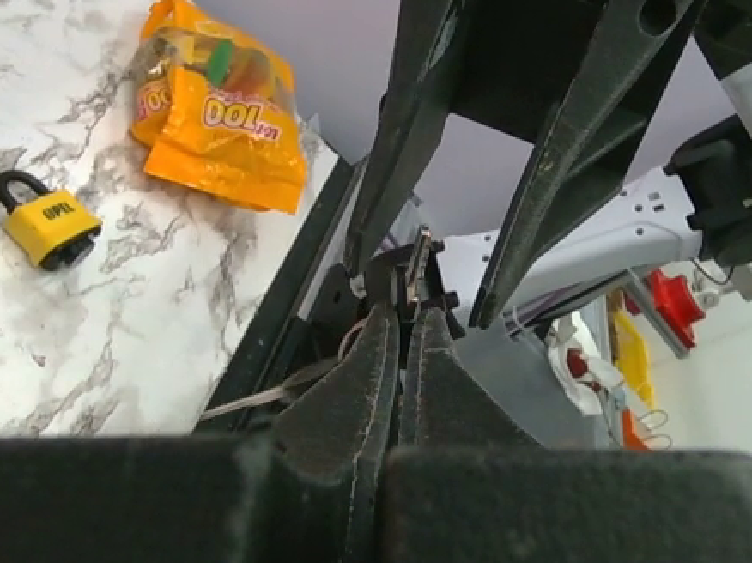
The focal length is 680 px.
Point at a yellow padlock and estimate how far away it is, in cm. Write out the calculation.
Pixel: (50, 225)
Edges: (16, 240), (66, 191)
Span in pixels = √((66 − 16)² + (240 − 191)²) = 70 px
Real span ≈ 4.4 cm
Distance from the camera = focal length × real span ÷ span in pixels = 680 × 4.4 ÷ 70 = 42.7 cm
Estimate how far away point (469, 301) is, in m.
0.504
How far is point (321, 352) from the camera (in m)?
0.588
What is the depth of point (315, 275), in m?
0.651
